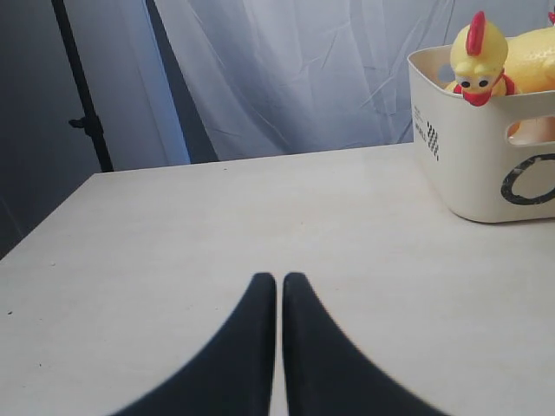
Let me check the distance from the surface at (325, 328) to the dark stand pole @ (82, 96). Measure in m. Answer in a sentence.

It's about 0.804 m.

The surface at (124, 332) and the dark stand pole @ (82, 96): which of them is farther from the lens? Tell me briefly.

The dark stand pole @ (82, 96), by depth.

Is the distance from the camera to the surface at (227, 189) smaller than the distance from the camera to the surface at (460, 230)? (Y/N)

N

